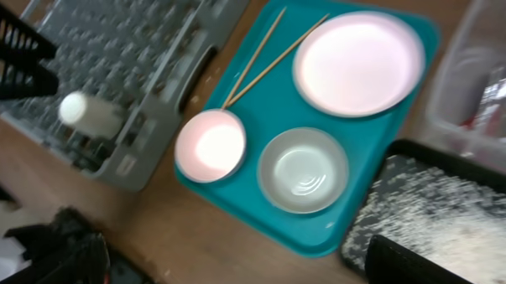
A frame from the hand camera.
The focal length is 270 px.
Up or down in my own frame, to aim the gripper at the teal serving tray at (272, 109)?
Move the gripper down.
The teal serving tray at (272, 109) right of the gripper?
yes
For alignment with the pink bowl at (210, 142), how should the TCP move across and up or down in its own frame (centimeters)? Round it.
Move the gripper 4 centimeters left and 11 centimeters down.
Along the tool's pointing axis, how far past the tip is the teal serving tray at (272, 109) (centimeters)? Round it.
That'd be 39 centimeters.
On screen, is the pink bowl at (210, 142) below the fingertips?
No.
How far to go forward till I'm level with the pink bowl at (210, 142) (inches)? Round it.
14 inches forward.
